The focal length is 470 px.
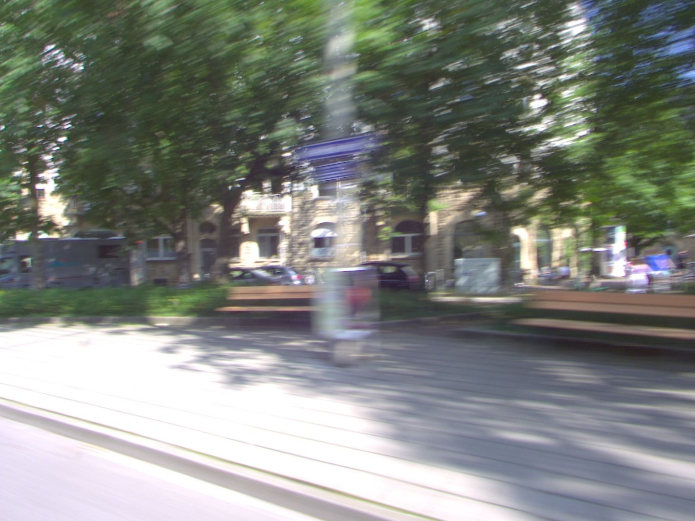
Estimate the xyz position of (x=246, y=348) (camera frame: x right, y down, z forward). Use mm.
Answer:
(-1640, 1374, 7578)

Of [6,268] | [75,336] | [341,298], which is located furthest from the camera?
[6,268]

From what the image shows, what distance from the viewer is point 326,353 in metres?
7.07

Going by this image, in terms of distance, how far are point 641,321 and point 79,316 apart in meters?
11.2

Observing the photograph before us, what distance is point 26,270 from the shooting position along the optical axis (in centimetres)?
1735

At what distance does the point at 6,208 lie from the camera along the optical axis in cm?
1364

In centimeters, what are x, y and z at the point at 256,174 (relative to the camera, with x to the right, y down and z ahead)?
(-259, -235, 1335)

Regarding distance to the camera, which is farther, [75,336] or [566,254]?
[566,254]

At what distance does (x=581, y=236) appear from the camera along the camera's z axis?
1205 inches

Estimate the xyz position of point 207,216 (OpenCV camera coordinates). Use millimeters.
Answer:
(-8649, -2605, 28904)

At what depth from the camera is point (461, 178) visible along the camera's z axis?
9.57m

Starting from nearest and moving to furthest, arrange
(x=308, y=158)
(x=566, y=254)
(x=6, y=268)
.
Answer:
(x=308, y=158)
(x=6, y=268)
(x=566, y=254)

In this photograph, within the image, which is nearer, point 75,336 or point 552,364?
point 552,364

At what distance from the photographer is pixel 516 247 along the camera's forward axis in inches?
1012

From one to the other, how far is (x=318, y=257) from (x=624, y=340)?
22832 mm

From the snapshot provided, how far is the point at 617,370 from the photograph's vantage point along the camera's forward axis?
5.86m

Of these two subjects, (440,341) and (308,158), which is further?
(440,341)

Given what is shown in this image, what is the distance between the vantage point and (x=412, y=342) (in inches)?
304

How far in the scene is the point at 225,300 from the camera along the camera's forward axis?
1055cm

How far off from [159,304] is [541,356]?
8.16 m

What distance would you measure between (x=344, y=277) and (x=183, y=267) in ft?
70.5

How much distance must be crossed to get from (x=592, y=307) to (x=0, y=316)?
1251cm

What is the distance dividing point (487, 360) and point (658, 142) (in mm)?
4925
